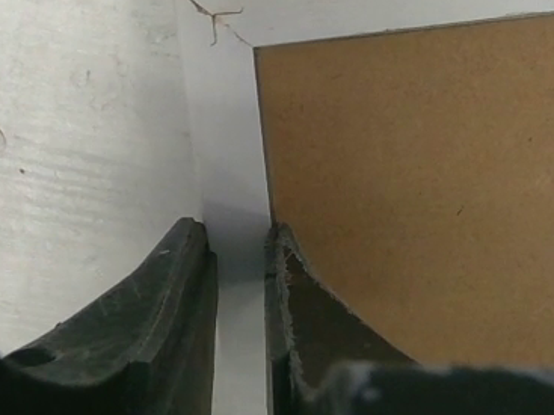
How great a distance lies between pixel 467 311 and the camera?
0.547 ft

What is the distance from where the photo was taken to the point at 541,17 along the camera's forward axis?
143 mm

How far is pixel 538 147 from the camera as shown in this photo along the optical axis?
0.153m

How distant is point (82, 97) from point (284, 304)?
0.077 metres

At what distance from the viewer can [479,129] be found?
0.494ft

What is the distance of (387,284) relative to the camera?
0.532ft

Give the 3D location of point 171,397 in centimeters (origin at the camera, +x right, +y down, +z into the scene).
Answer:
(-1.3, 2.3, 8.0)

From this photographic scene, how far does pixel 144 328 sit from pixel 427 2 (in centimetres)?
9.5

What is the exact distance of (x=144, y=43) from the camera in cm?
14.1

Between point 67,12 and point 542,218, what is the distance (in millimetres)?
120

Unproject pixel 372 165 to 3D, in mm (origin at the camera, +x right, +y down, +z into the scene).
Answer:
(22, -10, 152)

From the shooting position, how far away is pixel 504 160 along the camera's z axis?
15.4 centimetres

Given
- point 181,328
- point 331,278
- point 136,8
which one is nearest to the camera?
point 181,328

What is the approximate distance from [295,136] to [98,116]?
4.5 centimetres

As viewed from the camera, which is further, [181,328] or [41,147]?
[41,147]

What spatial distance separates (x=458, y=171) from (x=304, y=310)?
0.076 m

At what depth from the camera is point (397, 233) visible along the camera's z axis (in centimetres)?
15.8

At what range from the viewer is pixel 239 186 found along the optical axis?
5.84 inches

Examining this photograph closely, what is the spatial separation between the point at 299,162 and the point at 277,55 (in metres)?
0.025

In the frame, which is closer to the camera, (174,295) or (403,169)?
(174,295)

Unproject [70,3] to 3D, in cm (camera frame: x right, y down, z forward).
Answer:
(-4.5, -4.4, 13.7)

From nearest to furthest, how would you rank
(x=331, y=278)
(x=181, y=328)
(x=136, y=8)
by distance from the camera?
1. (x=181, y=328)
2. (x=136, y=8)
3. (x=331, y=278)

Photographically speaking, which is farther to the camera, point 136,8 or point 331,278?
point 331,278
